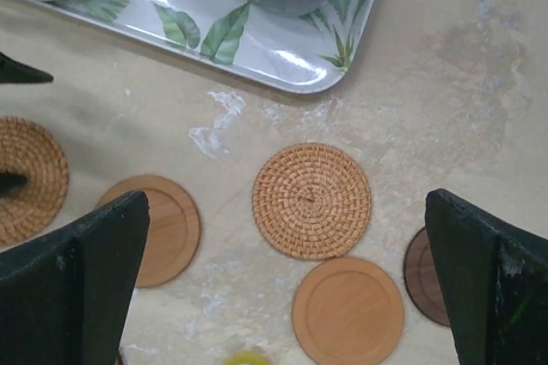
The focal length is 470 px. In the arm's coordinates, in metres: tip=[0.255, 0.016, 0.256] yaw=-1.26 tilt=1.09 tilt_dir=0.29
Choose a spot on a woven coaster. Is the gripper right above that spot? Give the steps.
Woven coaster: pixel (312, 196)
Going straight down, the gripper lands at: (276, 226)
Error right in the picture ≈ 0.030 m
Error up in the picture ≈ 0.025 m
Picture right, in the arm's axes = (cos(yaw), sin(yaw)) = (cos(-1.26), sin(-1.26)) = (0.306, -0.952)
Picture up, in the arm's axes = (-sin(yaw), cos(yaw)) = (0.952, 0.306)
Move = error right × picture right + error up × picture up = 0.030 × (0.306, -0.952) + 0.025 × (0.952, 0.306) = (0.033, -0.021) m
Goal = tip + move = (0.255, 0.016) + (0.033, -0.021) = (0.288, -0.005) m
Distance to move = √(0.033² + (-0.021)²) = 0.039 m
Lined up (within 0.02 m)? 0.039 ≥ 0.02, so no
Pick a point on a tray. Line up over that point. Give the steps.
Tray: pixel (188, 11)
Going straight down, the gripper lands at: (276, 226)
Error right in the picture ≈ -0.077 m
Error up in the picture ≈ 0.188 m
Picture right, in the arm's axes = (cos(yaw), sin(yaw)) = (cos(-1.26), sin(-1.26)) = (0.306, -0.952)
Picture up, in the arm's axes = (-sin(yaw), cos(yaw)) = (0.952, 0.306)
Move = error right × picture right + error up × picture up = -0.077 × (0.306, -0.952) + 0.188 × (0.952, 0.306) = (0.155, 0.131) m
Goal = tip + move = (0.255, 0.016) + (0.155, 0.131) = (0.410, 0.147) m
Distance to move = √(0.155² + 0.131²) = 0.203 m
Lined up before moving (within 0.02 m)? 0.203 ≥ 0.02, so no
